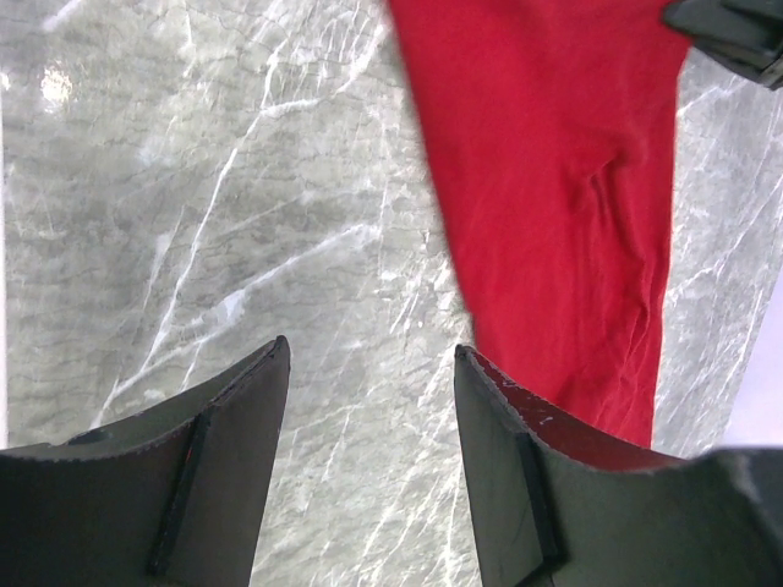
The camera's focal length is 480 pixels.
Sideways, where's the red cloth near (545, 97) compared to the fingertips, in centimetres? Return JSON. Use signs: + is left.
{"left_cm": -10}
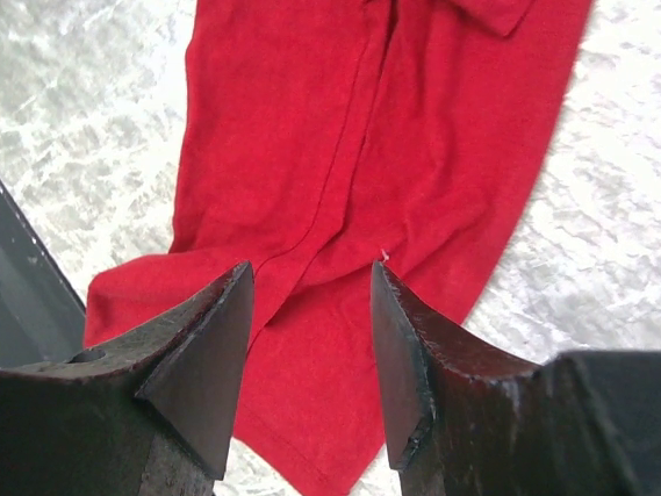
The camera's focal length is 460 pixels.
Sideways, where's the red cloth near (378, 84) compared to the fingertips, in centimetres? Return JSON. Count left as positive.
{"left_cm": -4}
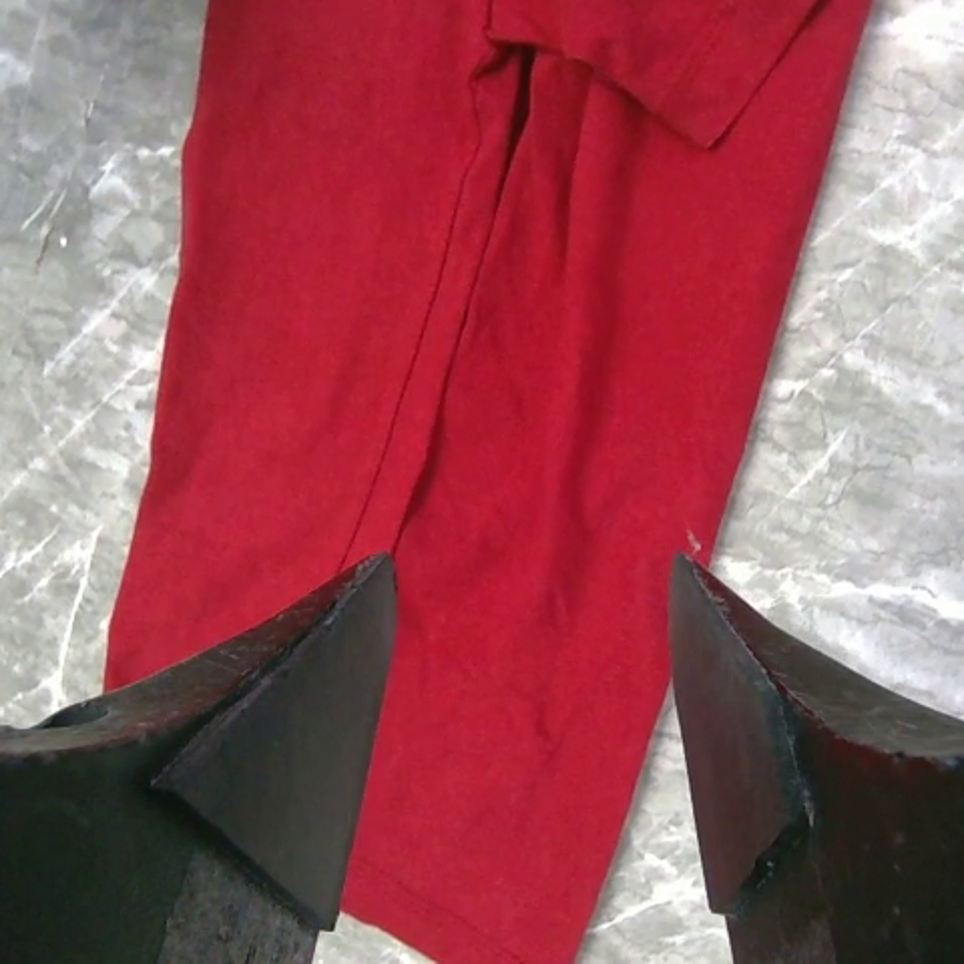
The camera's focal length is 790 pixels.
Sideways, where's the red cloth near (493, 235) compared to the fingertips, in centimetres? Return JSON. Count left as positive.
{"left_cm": 2}
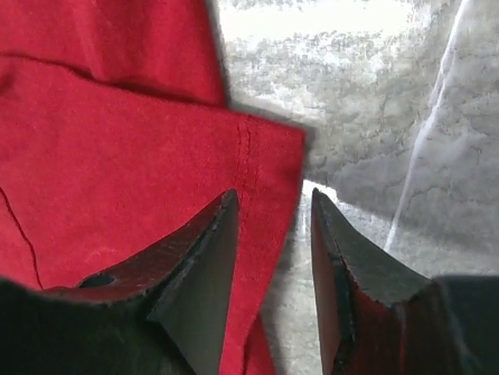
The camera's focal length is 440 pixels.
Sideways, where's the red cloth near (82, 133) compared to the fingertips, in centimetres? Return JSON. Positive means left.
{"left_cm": 9}
